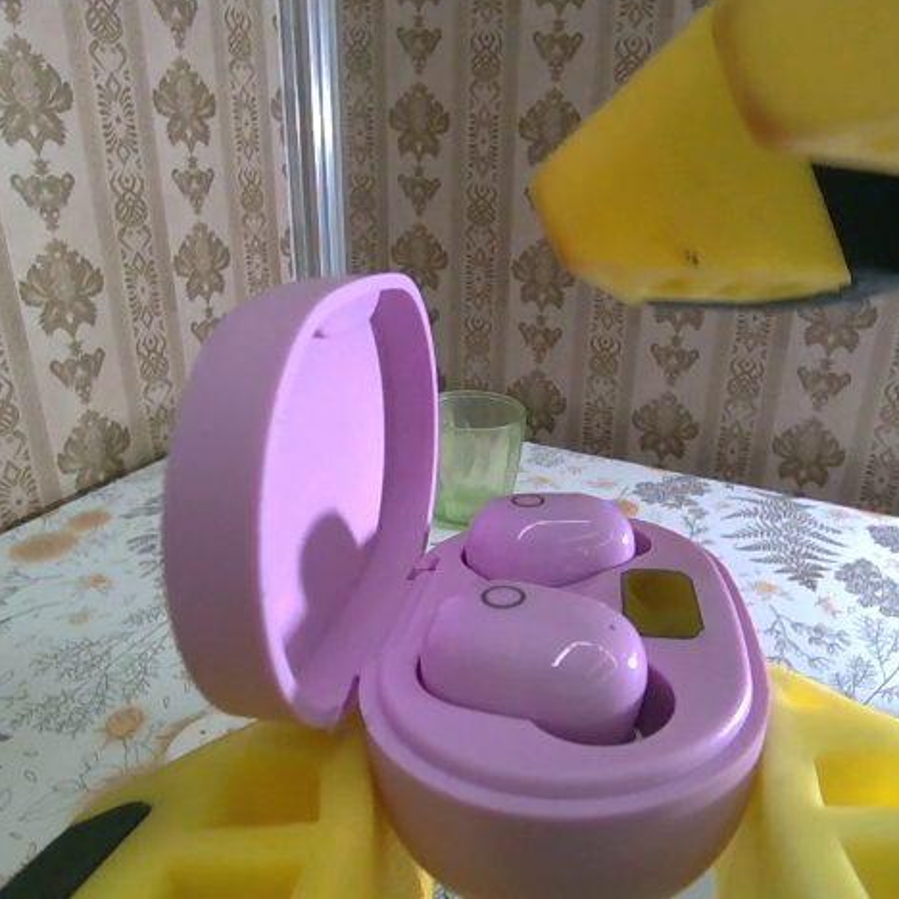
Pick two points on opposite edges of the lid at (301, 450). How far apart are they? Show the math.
Real size ≈ 3.7 cm
Edge pixels: (284, 716), (313, 279)
Size in pixels = sqrt((313 - 284)^2 + (716 - 279)^2) = 438 px
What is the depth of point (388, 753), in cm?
6.0
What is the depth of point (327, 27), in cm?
72.7
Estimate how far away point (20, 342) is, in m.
0.543
